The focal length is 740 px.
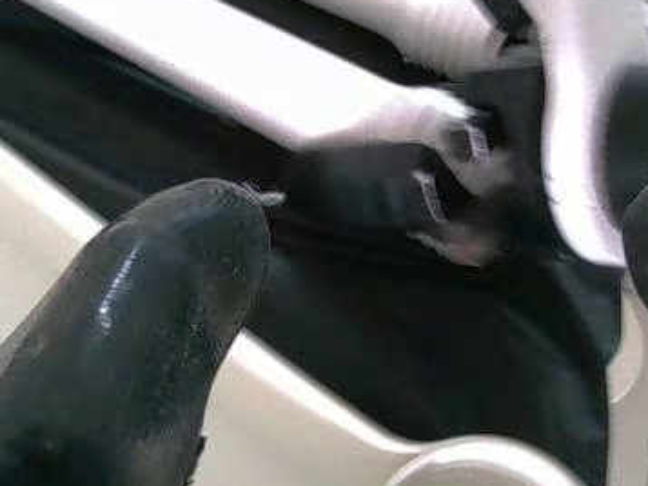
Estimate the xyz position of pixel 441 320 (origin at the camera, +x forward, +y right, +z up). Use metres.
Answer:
(0.216, 0.035, -0.022)

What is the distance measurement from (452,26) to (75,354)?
0.765ft

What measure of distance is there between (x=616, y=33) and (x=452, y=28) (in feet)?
0.34

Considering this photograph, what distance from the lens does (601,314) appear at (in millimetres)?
222

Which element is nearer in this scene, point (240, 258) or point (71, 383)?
point (71, 383)

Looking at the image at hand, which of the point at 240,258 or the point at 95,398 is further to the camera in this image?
the point at 240,258

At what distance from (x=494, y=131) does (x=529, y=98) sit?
0.01 m

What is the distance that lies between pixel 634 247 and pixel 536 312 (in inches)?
4.94

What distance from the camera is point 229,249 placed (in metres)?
0.09

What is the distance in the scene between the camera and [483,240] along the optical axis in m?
0.21

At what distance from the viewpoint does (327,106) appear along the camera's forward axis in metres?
0.24

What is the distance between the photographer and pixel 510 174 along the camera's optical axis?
19.6 cm

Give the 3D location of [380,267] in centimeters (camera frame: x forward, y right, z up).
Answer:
(22.5, 1.7, -0.7)

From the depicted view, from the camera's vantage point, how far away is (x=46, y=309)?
0.07 metres

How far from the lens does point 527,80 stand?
0.590 ft

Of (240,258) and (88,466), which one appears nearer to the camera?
(88,466)

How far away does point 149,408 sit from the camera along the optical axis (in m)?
0.07

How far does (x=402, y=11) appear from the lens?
277mm

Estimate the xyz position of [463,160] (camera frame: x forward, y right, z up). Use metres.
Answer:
(0.199, 0.038, 0.023)

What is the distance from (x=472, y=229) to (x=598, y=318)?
0.05 metres
